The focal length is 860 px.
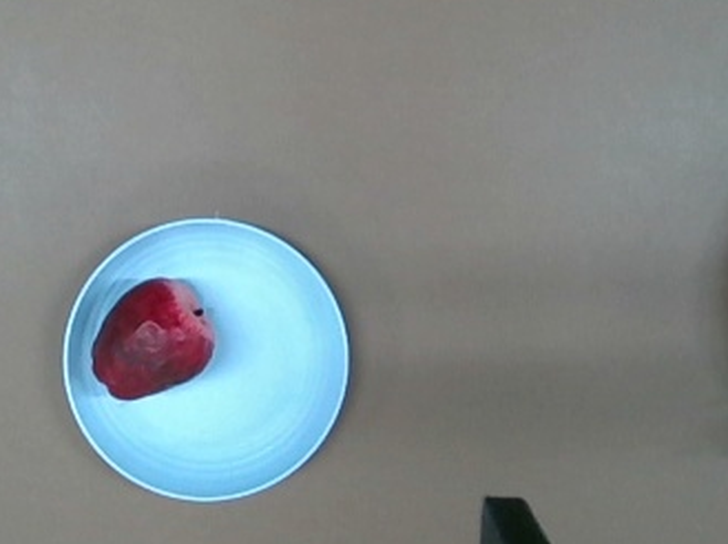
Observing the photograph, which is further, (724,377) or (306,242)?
(724,377)

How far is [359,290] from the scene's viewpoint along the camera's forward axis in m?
0.63

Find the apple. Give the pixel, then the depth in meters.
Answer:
(153,337), 0.538 meters

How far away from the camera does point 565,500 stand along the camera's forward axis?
2.167 ft

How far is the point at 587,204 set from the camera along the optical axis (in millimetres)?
647

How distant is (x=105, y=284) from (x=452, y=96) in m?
0.28

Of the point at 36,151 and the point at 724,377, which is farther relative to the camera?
the point at 724,377

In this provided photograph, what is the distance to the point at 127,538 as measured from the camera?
61.9cm

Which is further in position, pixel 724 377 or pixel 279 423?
pixel 724 377

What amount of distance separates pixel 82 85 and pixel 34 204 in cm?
9.2

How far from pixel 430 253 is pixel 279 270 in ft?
0.37

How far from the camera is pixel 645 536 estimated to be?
2.200 ft

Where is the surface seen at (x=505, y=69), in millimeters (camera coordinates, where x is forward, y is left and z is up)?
(631, -102, 148)

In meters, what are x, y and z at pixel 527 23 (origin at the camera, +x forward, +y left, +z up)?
(0.631, -0.119, 0.182)

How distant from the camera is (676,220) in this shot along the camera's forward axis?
0.66 meters

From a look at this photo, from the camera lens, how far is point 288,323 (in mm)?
613

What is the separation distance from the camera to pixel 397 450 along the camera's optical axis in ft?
2.10

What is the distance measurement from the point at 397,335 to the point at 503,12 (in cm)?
24.8
